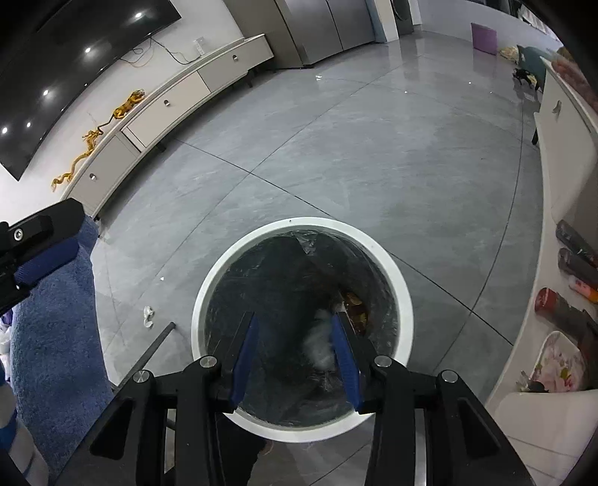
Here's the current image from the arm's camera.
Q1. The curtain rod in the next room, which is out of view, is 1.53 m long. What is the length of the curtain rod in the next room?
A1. 1.53 m

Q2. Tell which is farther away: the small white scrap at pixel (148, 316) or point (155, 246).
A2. point (155, 246)

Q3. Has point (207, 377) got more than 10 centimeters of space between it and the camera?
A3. no

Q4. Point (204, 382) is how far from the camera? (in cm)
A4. 6.0 centimeters

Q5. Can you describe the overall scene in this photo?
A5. The view looks down past black gripper fingers with blue pads at a round bin with a white rim and a dark liner, standing on a shiny grey tiled floor. A long white cabinet with drawers runs along the wall beneath a large dark screen, and a blue cloth is at the left. More white furniture holding assorted items is at the right edge.

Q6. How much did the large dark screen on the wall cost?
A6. The photo doesn't show what the screen cost, so I can't tell.

